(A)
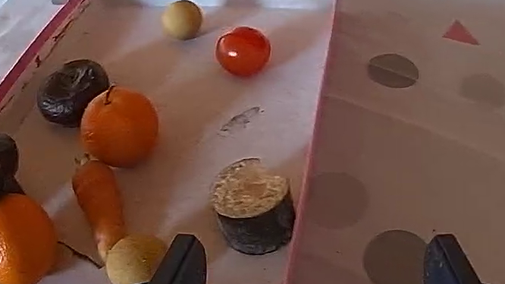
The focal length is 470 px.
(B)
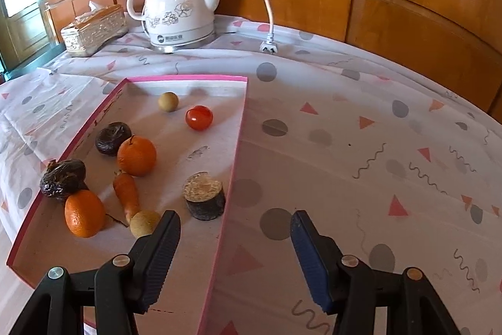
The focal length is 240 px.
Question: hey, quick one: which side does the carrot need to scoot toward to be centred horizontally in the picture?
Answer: right

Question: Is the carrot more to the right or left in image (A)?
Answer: left

